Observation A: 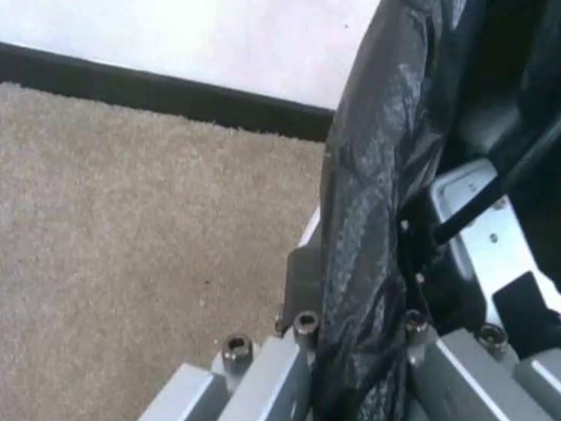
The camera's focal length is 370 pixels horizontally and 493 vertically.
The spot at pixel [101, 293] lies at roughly 46 cm from the camera.
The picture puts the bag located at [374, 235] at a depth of 10 cm.
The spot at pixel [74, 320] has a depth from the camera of 44 cm.
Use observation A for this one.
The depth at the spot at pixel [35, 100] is 55 cm.
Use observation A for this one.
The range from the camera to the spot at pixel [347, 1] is 45 cm.
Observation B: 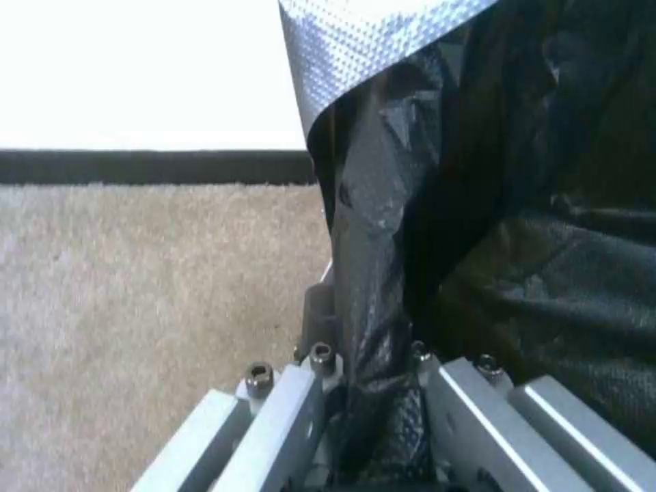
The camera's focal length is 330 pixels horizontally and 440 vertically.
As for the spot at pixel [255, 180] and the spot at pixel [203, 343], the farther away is the spot at pixel [255, 180].
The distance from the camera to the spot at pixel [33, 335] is 43 cm.
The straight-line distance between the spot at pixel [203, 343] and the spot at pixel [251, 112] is 26 cm.
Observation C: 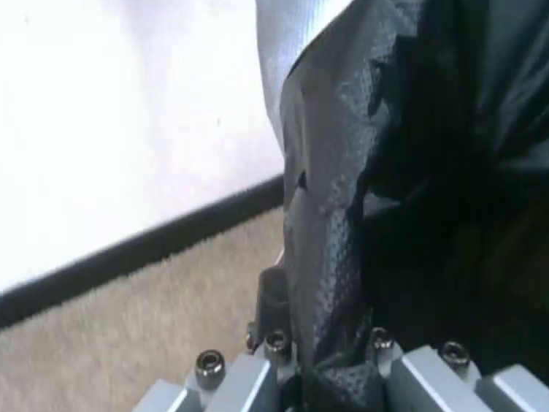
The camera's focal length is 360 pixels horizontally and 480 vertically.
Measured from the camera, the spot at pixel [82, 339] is 55 cm away.
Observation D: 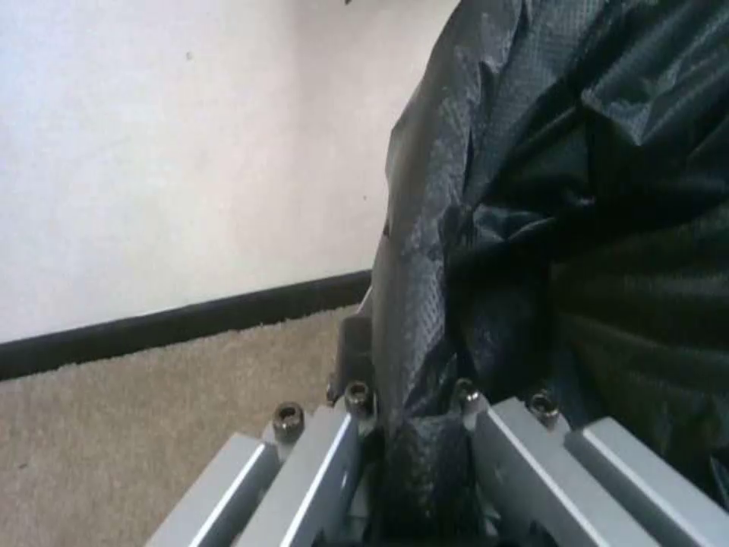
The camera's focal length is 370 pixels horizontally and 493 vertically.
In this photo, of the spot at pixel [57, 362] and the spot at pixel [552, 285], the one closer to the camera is the spot at pixel [552, 285].
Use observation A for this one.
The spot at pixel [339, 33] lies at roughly 48 cm from the camera.
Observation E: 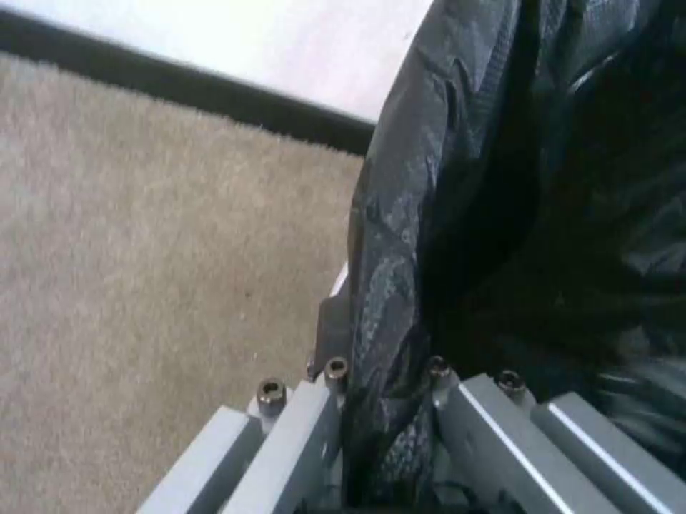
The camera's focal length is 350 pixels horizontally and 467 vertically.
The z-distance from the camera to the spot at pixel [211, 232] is 45 cm.
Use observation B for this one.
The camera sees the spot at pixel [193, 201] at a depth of 55 cm.
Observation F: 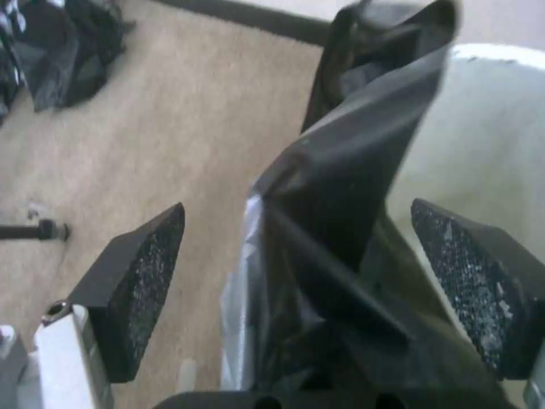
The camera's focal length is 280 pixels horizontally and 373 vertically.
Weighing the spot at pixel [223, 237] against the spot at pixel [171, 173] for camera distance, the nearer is the spot at pixel [223, 237].
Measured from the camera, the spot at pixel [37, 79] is 81 cm away.
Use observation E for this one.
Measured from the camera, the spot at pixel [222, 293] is 42 cm away.
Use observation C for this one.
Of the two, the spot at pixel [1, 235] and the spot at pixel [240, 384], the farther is the spot at pixel [1, 235].
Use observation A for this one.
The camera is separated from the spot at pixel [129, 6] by 46 cm.
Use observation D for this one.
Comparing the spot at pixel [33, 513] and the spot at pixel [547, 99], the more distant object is the spot at pixel [33, 513].
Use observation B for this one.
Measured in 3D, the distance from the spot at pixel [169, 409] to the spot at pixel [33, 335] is 20 cm.
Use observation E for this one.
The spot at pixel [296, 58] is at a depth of 44 cm.
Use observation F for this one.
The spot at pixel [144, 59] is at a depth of 81 cm.
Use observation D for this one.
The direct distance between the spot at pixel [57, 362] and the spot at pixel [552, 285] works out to 64 cm.
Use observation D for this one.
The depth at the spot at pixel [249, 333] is 59 cm.
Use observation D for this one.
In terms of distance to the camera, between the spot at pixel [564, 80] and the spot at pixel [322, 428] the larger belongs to the spot at pixel [564, 80].
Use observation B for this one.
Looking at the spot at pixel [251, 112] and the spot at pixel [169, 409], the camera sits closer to the spot at pixel [169, 409].
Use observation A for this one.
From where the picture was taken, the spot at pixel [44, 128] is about 53 cm away.
